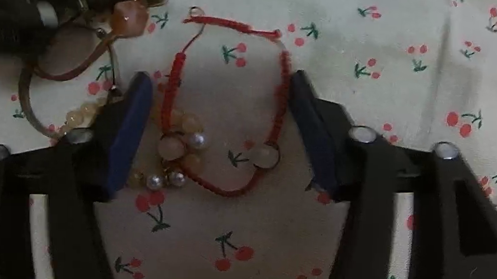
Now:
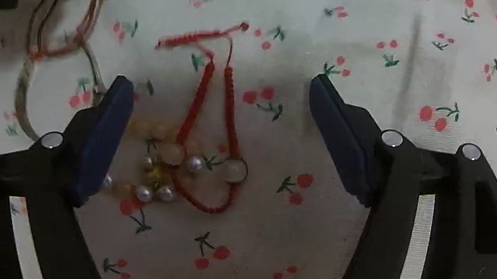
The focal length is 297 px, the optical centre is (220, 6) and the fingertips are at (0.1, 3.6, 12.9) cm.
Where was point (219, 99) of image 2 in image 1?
[248, 94]
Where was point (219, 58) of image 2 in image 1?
[251, 52]
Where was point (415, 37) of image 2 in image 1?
[443, 43]
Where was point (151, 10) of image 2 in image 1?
out of view
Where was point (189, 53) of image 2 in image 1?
[220, 44]
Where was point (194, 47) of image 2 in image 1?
[225, 39]
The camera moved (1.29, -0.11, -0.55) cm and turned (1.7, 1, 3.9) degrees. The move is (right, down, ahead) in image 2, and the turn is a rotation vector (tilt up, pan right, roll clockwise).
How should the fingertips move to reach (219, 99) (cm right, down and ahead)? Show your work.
Match in image 1: (248, 94)
Lens distortion: small
With the camera's turn undone = (248, 94) rotated by (-1.7, -1, -3.9) degrees = (249, 102)
Parallax in x = 249 - 219 = 30 px
Pixels from centre = 249 - 220 = 29 px
Depth = (focal length * move right - pixels from centre * move ahead) / parallax = (297 * 1.29 - 29 * (-0.55)) / 30 = (383.13 - (-15.95)) / 30 = 399.08 / 30 = 13.3 cm
Right of the camera = (x - centre x) * depth / focal length = (219 - 220) * 13.3 / 297 = 0.0 cm
Down from the camera = (y - centre y) * depth / focal length = (99 - 6) * 13.3 / 297 = 4.2 cm
Offset = (right, down, depth) - fingertips = (0.0, 4.2, 13.3) - (0.1, 3.6, 12.9) = (-0.1, 0.6, 0.4) cm
Is that point where the fingertips would close? yes
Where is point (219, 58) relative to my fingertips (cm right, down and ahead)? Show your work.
Match in image 1: (251, 52)
Lens distortion: small
With the camera's turn undone = (251, 52) rotated by (-1.7, -1, -3.9) degrees = (249, 59)
Parallax in x = 249 - 219 = 30 px
Pixels from centre = 249 - 220 = 29 px
Depth = (focal length * move right - pixels from centre * move ahead) / parallax = (297 * 1.29 - 29 * (-0.55)) / 30 = (383.13 - (-15.95)) / 30 = 399.08 / 30 = 13.3 cm
Right of the camera = (x - centre x) * depth / focal length = (219 - 220) * 13.3 / 297 = 0.0 cm
Down from the camera = (y - centre y) * depth / focal length = (58 - 6) * 13.3 / 297 = 2.3 cm
Offset = (right, down, depth) - fingertips = (0.0, 2.3, 13.3) - (0.1, 3.6, 12.9) = (-0.1, -1.3, 0.4) cm
Is that point where the fingertips would close? maybe
